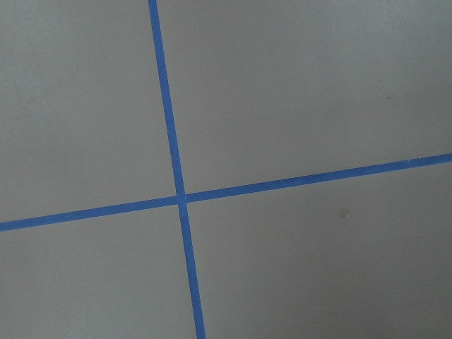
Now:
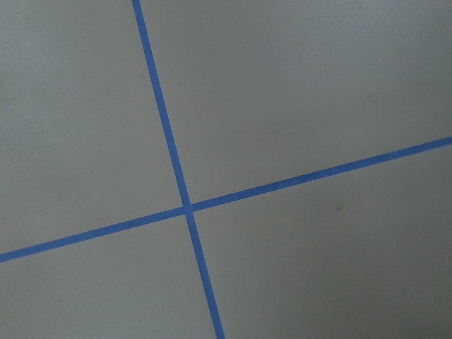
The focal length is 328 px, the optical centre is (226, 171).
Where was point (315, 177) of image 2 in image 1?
[321, 179]
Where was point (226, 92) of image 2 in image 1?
[235, 78]
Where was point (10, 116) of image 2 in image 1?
[2, 80]
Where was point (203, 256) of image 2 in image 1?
[193, 251]
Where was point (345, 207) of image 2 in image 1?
[349, 214]
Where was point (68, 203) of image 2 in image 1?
[55, 180]
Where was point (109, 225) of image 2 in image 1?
[96, 208]
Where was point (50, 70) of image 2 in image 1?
[49, 36]
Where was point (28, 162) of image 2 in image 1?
[16, 132]
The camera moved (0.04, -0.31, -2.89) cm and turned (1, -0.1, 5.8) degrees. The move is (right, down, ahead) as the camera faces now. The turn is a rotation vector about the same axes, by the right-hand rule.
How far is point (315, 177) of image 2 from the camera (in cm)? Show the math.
Match in image 1: (321, 179)
Lens distortion: small
Without the rotation = (321, 179) rotated by (-1, 0.1, -5.8) degrees = (322, 175)
Parallax in x = 322 − 315 = 7 px, too small to triangulate
Depth ≈ 41.3 cm
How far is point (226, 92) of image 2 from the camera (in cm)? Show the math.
Match in image 1: (235, 78)
Lens distortion: small
Without the rotation = (235, 78) rotated by (-1, 0.1, -5.8) degrees = (226, 84)
Parallax in y = 84 − 92 = -8 px, too small to triangulate
Depth ≈ 42.2 cm
